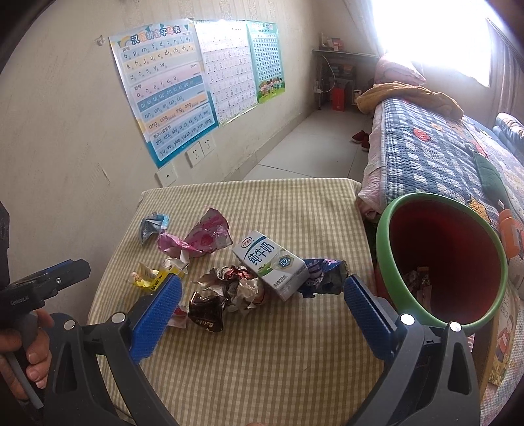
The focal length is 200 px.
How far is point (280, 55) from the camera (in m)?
1.12
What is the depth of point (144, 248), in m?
0.38
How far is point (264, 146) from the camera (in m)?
1.36
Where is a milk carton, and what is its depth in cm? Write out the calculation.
Pixel: (279, 268)
Edges: (258, 276), (283, 248)
Apparent size = √((283 - 258)² + (276 - 248)²) = 38 px
Physical size ≈ 5.1 cm
Distance from the camera = focal length · physical size / apparent size = 200 · 5.1 / 38 = 26.8 cm
